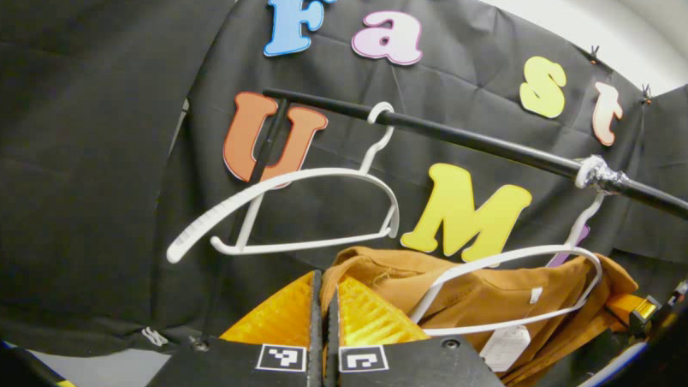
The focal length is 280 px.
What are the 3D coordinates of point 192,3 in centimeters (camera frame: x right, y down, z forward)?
(-49.6, -67.1, 58.5)

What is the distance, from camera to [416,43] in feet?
2.421

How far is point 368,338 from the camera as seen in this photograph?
9.0cm

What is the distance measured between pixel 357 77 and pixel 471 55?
391mm

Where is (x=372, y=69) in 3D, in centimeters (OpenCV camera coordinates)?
(9.1, -42.5, 76.6)

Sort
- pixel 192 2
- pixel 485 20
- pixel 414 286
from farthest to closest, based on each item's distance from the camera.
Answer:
pixel 485 20
pixel 192 2
pixel 414 286

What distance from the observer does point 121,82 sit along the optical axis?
51.5 centimetres

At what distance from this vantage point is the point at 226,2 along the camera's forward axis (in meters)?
0.685

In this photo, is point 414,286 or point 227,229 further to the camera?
point 227,229

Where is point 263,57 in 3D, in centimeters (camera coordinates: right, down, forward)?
(-27.7, -51.4, 80.5)

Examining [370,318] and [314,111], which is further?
[314,111]

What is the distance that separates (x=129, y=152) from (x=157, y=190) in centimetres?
17.5

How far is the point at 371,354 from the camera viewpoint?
2.96 inches

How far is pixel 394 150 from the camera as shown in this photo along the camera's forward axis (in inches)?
29.82

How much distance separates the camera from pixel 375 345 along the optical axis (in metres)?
0.080

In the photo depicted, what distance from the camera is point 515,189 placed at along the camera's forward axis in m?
0.703

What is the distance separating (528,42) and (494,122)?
0.393 m

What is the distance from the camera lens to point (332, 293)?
0.126 meters

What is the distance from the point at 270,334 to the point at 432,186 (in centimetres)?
72.0

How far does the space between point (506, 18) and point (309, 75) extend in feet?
2.510

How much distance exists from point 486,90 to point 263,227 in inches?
32.77

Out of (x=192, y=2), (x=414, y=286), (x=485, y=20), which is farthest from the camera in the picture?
(x=485, y=20)

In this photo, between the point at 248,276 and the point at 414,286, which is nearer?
the point at 414,286
